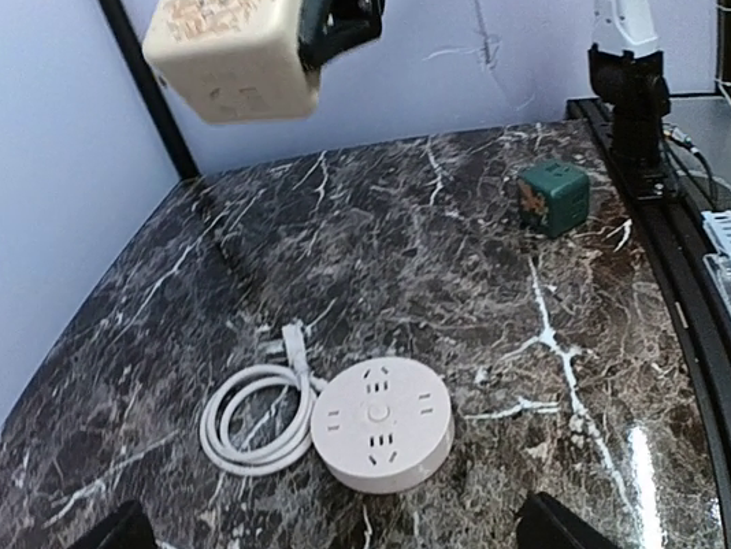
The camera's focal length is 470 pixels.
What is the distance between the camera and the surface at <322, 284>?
49.1 cm
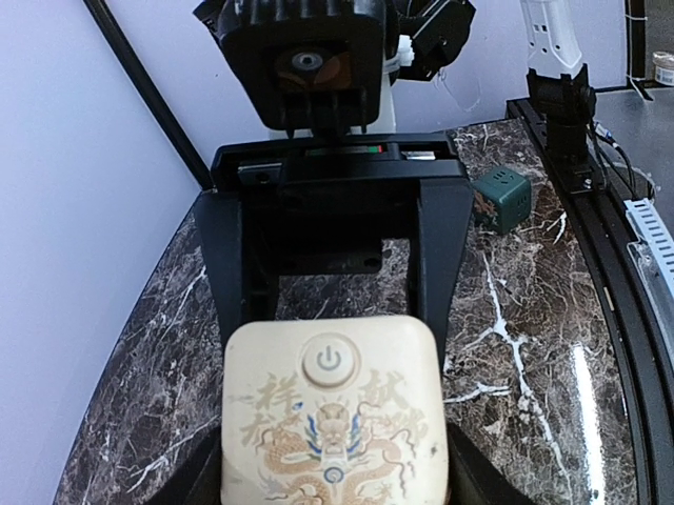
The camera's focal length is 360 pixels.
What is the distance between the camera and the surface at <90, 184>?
57.1 cm
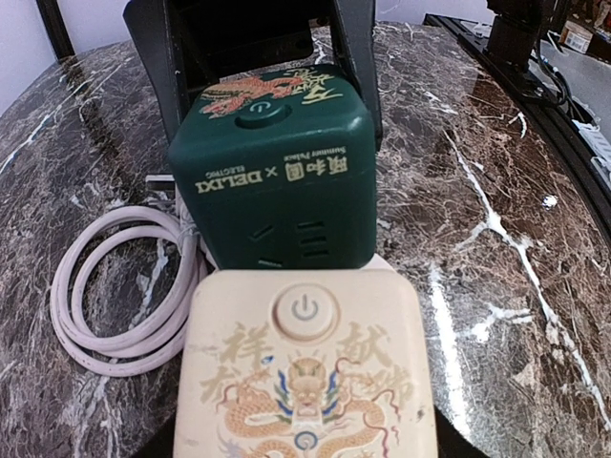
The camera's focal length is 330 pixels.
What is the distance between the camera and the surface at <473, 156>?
23.7 cm
